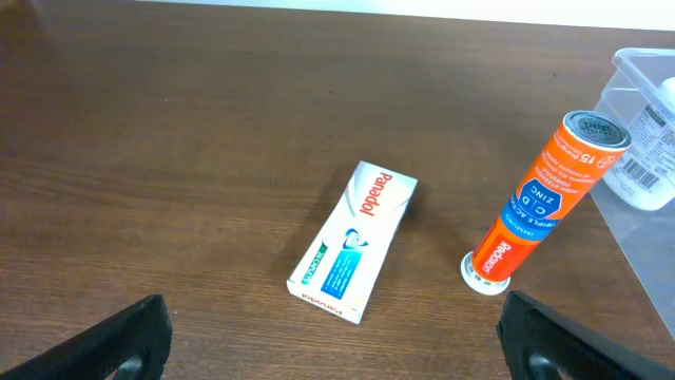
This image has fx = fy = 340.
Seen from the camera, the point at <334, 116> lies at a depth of 373 millimeters.
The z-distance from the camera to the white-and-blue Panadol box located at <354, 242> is 232 millimeters.
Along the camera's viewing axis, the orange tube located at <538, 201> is 173 millimeters out.
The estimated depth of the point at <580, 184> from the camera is 155 millimeters.
